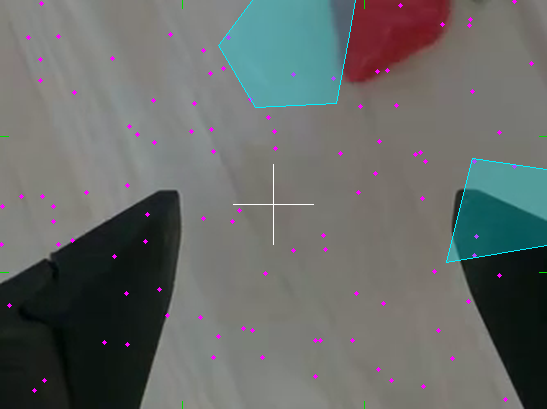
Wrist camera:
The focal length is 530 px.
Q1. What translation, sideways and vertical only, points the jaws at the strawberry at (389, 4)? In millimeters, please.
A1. 22 millimeters to the right / 37 millimeters up

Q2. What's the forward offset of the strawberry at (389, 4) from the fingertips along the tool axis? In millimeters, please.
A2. Around 53 millimeters

